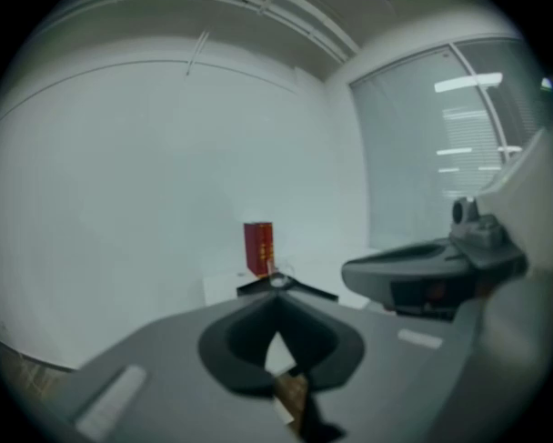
what depth is point (341, 105) at
104.6 centimeters
depth of point (169, 307)
53.3 centimeters
Range to point (240, 105)?
70.9 centimeters
Measure how far point (388, 127) and point (240, 105) are from each other.
109.9 centimeters
Say how far point (341, 105) is from point (333, 241).
134.6 centimeters
